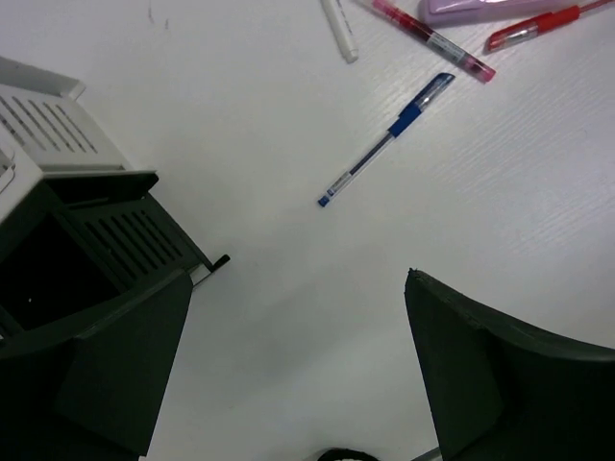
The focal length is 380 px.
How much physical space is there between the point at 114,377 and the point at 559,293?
0.350 m

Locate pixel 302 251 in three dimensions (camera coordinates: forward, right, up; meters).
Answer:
(0.347, -0.008, -0.019)

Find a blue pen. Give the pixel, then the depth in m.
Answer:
[384, 145], 0.319 m

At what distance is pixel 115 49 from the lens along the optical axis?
1.102 ft

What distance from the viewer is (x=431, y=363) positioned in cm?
11.8

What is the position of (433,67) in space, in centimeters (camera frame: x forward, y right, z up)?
(30.3, 9.9, 13.2)

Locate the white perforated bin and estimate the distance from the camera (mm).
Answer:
(48, 126), 275 mm

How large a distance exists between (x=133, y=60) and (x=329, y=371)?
34.1 centimetres

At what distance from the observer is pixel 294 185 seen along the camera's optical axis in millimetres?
337

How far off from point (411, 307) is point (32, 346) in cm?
11.5

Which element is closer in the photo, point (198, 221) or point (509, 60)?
point (509, 60)

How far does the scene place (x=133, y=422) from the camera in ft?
0.341

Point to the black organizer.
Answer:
(76, 259)

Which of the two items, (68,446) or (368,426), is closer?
(68,446)

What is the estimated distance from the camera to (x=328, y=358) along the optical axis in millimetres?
363

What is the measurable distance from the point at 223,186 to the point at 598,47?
1.055 feet

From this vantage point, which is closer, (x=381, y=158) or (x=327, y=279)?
(x=381, y=158)

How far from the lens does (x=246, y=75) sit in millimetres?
324

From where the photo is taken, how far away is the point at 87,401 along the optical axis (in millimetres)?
83

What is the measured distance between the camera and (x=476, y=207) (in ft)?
1.046
